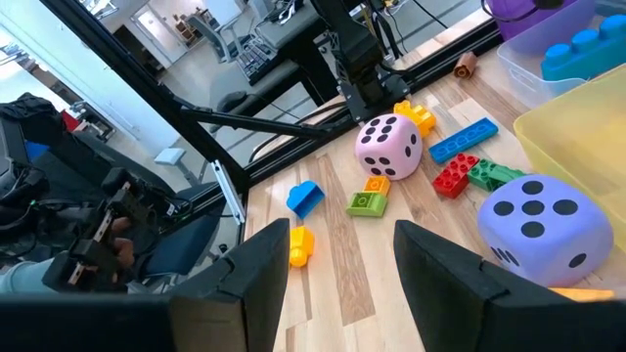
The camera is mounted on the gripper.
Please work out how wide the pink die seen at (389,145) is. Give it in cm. Edge to edge, the pink die seen at (389,145) spans 10.7 cm.
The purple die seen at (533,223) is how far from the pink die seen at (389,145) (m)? The direct distance between the pink die seen at (389,145) and the purple die seen at (533,223) works out to 0.228 m.
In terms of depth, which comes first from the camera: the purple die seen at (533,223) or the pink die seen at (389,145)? Of the purple die seen at (533,223) and the pink die seen at (389,145), nearest the camera position is the purple die.
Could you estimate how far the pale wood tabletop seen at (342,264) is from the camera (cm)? Measured from the camera, the pale wood tabletop seen at (342,264) is 46.1 cm away.
